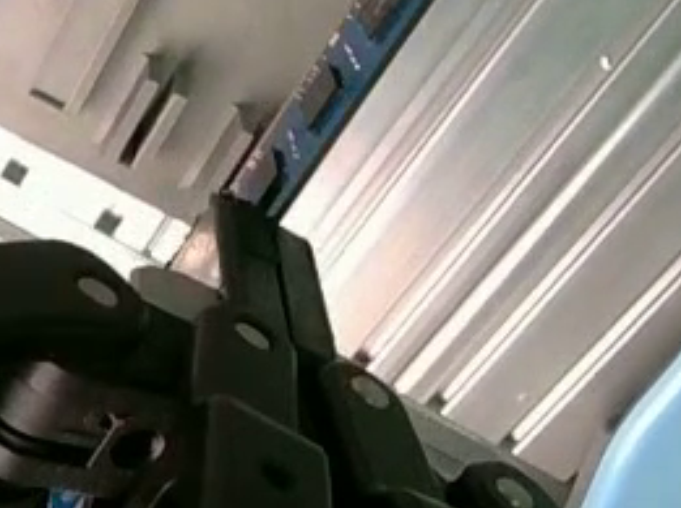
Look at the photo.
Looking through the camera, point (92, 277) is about 11.6 centimeters away.
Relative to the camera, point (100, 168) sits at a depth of 37.1 centimeters.
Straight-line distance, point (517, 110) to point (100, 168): 15.1 centimeters.
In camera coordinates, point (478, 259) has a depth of 41.5 centimeters.
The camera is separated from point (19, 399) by 10.5 centimeters.
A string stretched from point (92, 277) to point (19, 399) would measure 1.7 centimeters.
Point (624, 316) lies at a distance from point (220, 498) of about 36.7 centimeters.
